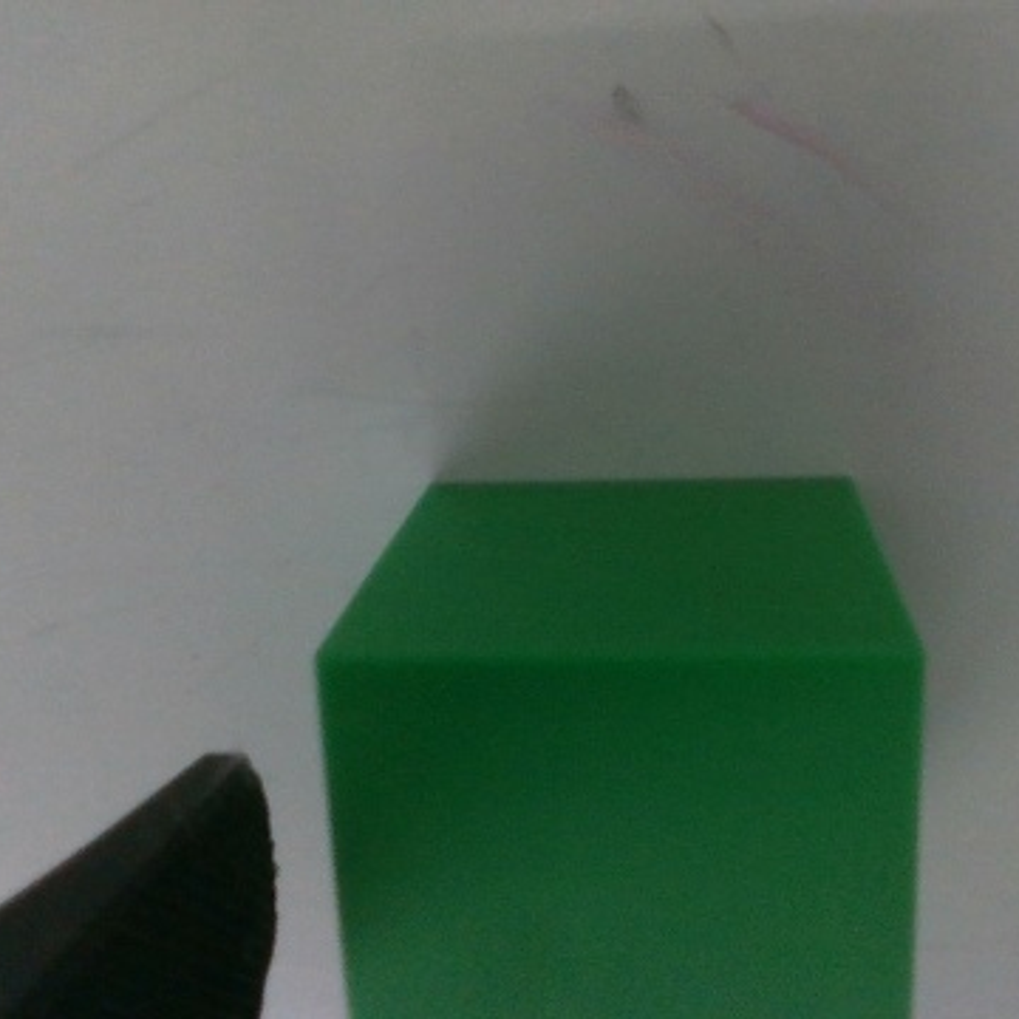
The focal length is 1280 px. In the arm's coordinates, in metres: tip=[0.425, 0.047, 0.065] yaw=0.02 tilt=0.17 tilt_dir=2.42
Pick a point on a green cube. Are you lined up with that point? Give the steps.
Green cube: at (621, 743)
Where the gripper would land: (660, 847)
Error right in the image: about -0.004 m
Error up in the image: about 0.011 m
Image right, in the arm's axes = (cos(yaw), sin(yaw)) = (cos(0.02), sin(0.02)) = (1.000, 0.020)
Image up, in the arm's axes = (-sin(yaw), cos(yaw)) = (-0.020, 1.000)
Move = error right * image right + error up * image up = -0.004 * (1.000, 0.020) + 0.011 * (-0.020, 1.000) = (-0.004, 0.011) m
Goal = tip + move = (0.425, 0.047) + (-0.004, 0.011) = (0.421, 0.058) m
Length of the move = sqrt((-0.004)^2 + 0.011^2) = 0.012 m
Lined up (within 0.02 m)? 0.012 < 0.02, so yes
